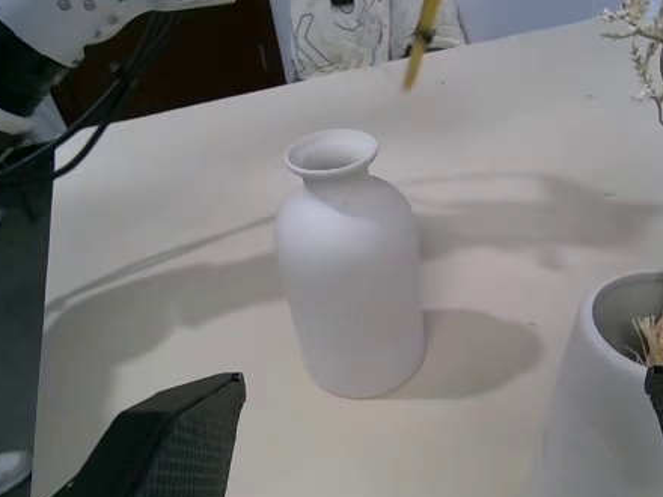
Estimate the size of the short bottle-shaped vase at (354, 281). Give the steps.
True span ~ 14.7 cm
Edge pixels: (327, 132), (375, 397)
Apparent span = sqrt((375 - 327)**2 + (397 - 132)**2) = 269 px
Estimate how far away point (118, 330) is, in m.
0.406
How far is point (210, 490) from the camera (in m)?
0.084
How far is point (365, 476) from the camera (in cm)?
30.9
